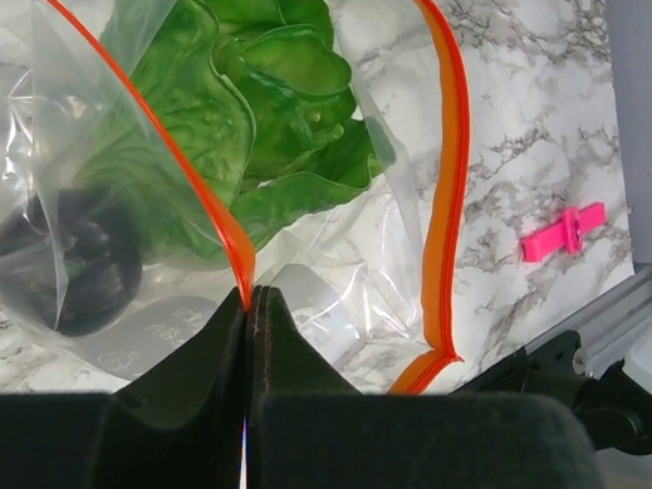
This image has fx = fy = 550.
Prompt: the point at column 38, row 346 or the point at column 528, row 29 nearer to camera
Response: Of the point at column 38, row 346 and the point at column 528, row 29, the shallower in depth is the point at column 38, row 346.

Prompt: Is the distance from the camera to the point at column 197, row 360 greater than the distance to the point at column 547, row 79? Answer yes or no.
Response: no

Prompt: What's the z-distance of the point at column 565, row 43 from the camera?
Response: Measured from the camera, the point at column 565, row 43 is 24.1 in away.

